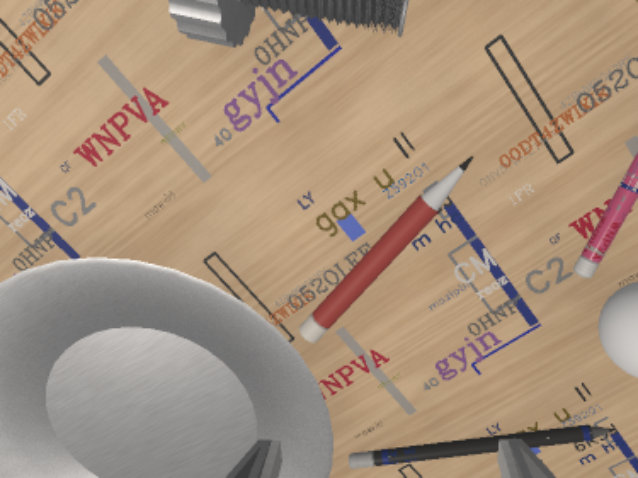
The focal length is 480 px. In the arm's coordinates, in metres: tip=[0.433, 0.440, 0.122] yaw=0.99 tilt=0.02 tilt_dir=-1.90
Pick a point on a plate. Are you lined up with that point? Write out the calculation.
Plate: pixel (128, 405)
Going straight down, the gripper lands at: (392, 268)
Gap right in the picture ≈ -0.138 m
Gap up in the picture ≈ -0.076 m
Picture right, in the arm's axes = (cos(yaw), sin(yaw)) = (cos(0.99), sin(0.99)) = (0.549, 0.836)
Picture up, in the arm's axes = (-sin(yaw), cos(yaw)) = (-0.836, 0.549)
Move = gap right × picture right + gap up × picture up = -0.138 × (0.549, 0.836) + (-0.076) × (-0.836, 0.549) = (-0.012, -0.157) m
Target = tip + move = (0.433, 0.440) + (-0.012, -0.157) = (0.421, 0.283) m
Length of the move = √((-0.012)² + (-0.157)²) = 0.157 m
Lined up (within 0.02 m)? 0.157 ≥ 0.02, so no
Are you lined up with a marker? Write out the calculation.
Marker: pixel (380, 256)
Going straight down, the gripper lands at: (392, 268)
Gap right in the picture ≈ -0.005 m
Gap up in the picture ≈ 0.011 m
Picture right, in the arm's axes = (cos(yaw), sin(yaw)) = (cos(0.99), sin(0.99)) = (0.549, 0.836)
Picture up, in the arm's axes = (-sin(yaw), cos(yaw)) = (-0.836, 0.549)
Move = gap right × picture right + gap up × picture up = -0.005 × (0.549, 0.836) + 0.011 × (-0.836, 0.549) = (-0.012, 0.002) m
Target = tip + move = (0.433, 0.440) + (-0.012, 0.002) = (0.421, 0.442) m
Length of the move = √((-0.012)² + 0.002²) = 0.012 m
Lined up (within 0.02 m)? 0.012 < 0.02, so yes
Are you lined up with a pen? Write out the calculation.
Pen: pixel (628, 189)
Going straight down, the gripper lands at: (392, 268)
Gap right in the picture ≈ 0.098 m
Gap up in the picture ≈ 0.040 m
Picture right, in the arm's axes = (cos(yaw), sin(yaw)) = (cos(0.99), sin(0.99)) = (0.549, 0.836)
Picture up, in the arm's axes = (-sin(yaw), cos(yaw)) = (-0.836, 0.549)
Move = gap right × picture right + gap up × picture up = 0.098 × (0.549, 0.836) + 0.040 × (-0.836, 0.549) = (0.020, 0.104) m
Target = tip + move = (0.433, 0.440) + (0.020, 0.104) = (0.453, 0.544) m
Length of the move = √(0.020² + 0.104²) = 0.106 m
Lined up (within 0.02 m)? 0.106 ≥ 0.02, so no
